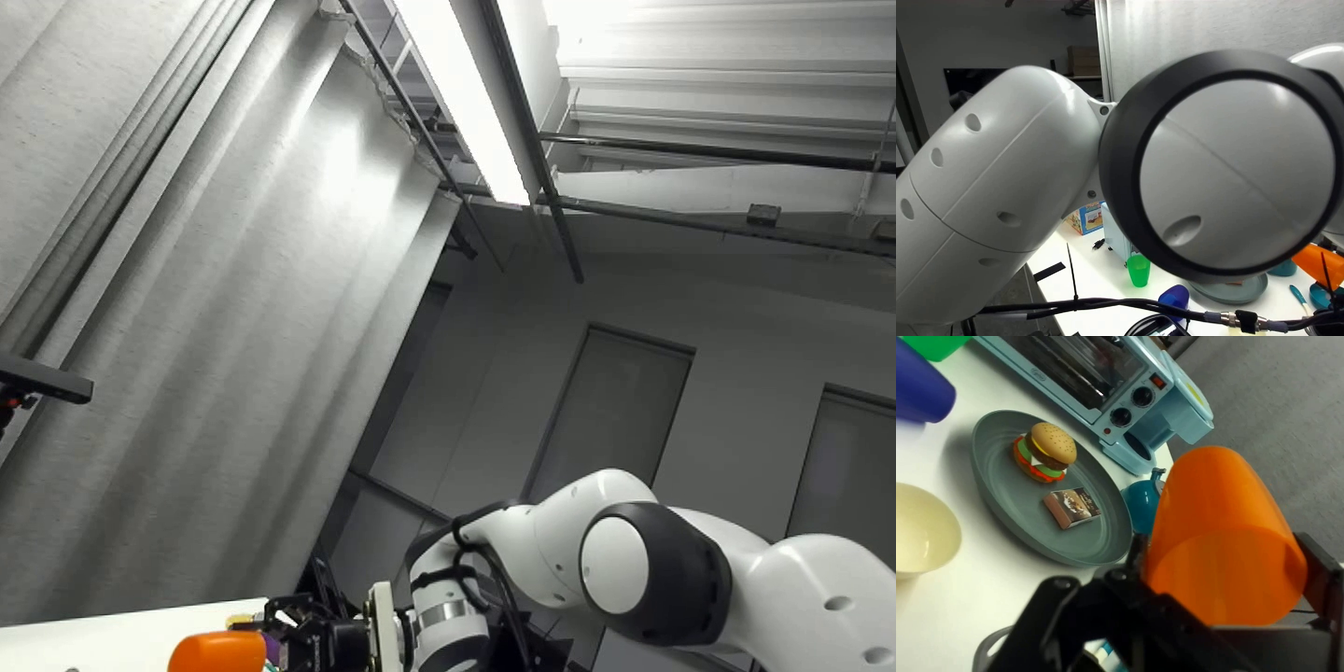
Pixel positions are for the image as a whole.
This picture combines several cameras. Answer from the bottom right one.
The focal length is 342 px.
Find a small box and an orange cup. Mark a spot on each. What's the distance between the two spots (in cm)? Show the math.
Small box: pixel (1072, 507), depth ≈ 44.6 cm
Orange cup: pixel (1216, 494), depth ≈ 15.7 cm
Difference across the image ≈ 13.4 cm
Depth difference = 44.6 − 15.7 = 28.9 cm
Straight-line distance = √(difference across the image² + depth difference²) = √(13.4² + 28.9²) = 31.9 cm
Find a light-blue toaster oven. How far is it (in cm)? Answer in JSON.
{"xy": [1113, 406], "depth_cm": 61.2}
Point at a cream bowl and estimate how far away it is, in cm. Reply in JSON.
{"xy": [903, 527], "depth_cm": 27.2}
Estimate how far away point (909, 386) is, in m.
0.329
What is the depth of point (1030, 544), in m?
0.364
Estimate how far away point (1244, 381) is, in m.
1.456
